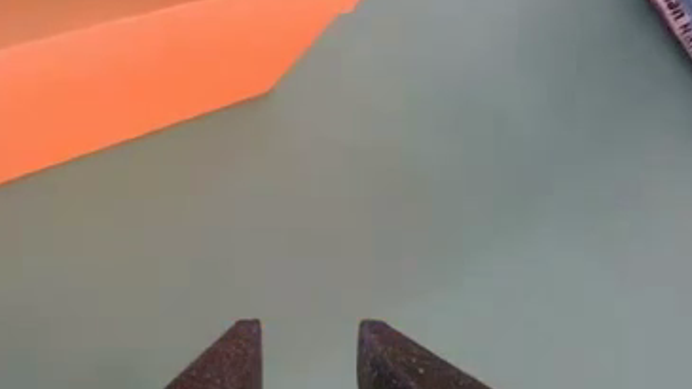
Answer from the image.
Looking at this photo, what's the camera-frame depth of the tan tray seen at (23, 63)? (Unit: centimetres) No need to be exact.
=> 11 cm
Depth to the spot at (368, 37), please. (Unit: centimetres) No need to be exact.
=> 25 cm
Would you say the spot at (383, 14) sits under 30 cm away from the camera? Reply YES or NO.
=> YES
